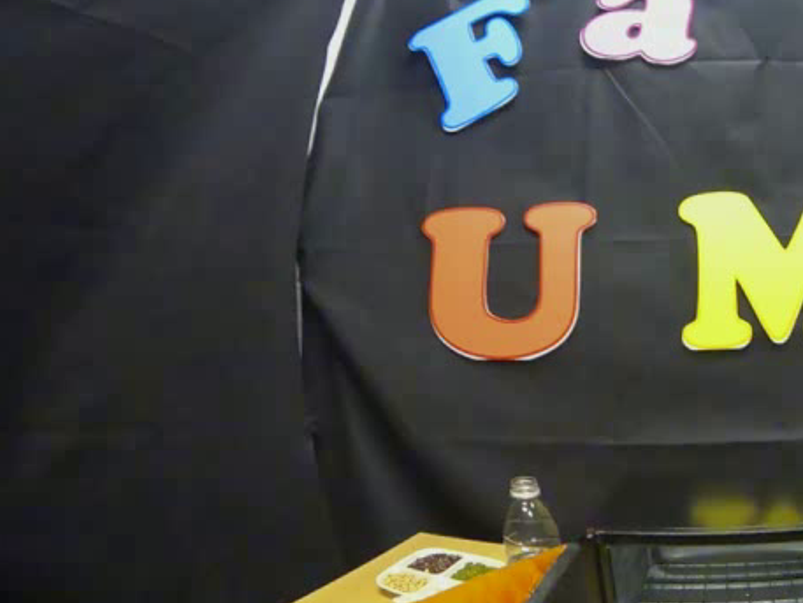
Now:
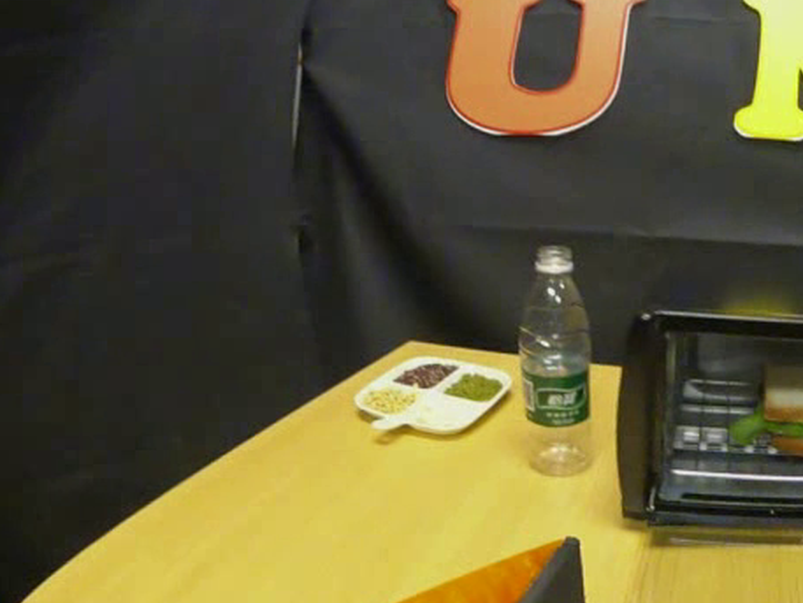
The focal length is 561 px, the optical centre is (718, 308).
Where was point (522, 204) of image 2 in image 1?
[505, 421]
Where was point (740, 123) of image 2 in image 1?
[688, 338]
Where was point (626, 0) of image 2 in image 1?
[577, 226]
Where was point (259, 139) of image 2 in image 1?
[269, 349]
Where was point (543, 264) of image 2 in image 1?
[517, 492]
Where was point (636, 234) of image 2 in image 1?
[606, 443]
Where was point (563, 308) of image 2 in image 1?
[535, 519]
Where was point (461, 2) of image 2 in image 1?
[434, 231]
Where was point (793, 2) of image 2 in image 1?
[724, 212]
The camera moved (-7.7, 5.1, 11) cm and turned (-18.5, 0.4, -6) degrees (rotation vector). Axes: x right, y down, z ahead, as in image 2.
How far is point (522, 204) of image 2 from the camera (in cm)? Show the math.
Same point in image 1: (505, 421)
Lens distortion: too large to triangulate
Depth by eye: about 78.4 cm
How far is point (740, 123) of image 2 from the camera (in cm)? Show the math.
Same point in image 1: (688, 338)
Lens distortion: too large to triangulate
Depth by eye: about 77.5 cm
